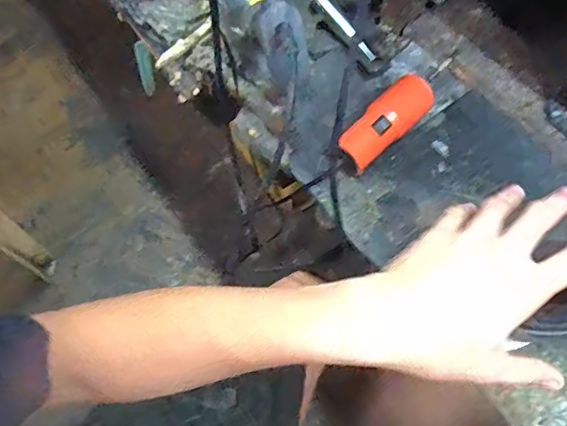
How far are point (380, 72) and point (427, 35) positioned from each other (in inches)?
3.09

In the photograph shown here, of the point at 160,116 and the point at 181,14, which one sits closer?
the point at 181,14

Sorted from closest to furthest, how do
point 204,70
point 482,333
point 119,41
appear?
point 482,333, point 204,70, point 119,41

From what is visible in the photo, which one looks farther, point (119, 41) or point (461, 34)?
point (119, 41)

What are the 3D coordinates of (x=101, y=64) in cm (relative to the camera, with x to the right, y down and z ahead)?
(-50.5, -41.1, 148.0)

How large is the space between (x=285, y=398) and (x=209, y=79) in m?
0.38

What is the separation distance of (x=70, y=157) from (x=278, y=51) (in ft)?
3.58

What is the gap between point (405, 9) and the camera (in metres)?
0.63

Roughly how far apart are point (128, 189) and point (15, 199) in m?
0.37

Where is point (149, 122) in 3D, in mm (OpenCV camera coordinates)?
(-369, -250, 1474)

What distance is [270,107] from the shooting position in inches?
22.38

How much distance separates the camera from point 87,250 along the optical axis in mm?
1247

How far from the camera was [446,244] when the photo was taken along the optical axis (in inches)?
13.82

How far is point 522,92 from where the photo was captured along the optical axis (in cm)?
57.4

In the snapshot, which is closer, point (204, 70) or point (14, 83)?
point (204, 70)

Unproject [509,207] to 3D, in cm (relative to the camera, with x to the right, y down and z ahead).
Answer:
(15.8, -0.4, 36.7)

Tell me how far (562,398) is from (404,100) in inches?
12.11

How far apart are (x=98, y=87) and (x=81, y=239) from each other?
47.9 centimetres

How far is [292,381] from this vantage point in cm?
59.3

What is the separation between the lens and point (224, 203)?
125.3 cm

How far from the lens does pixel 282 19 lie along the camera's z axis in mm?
459

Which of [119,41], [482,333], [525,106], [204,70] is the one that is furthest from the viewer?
[119,41]

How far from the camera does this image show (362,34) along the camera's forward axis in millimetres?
661
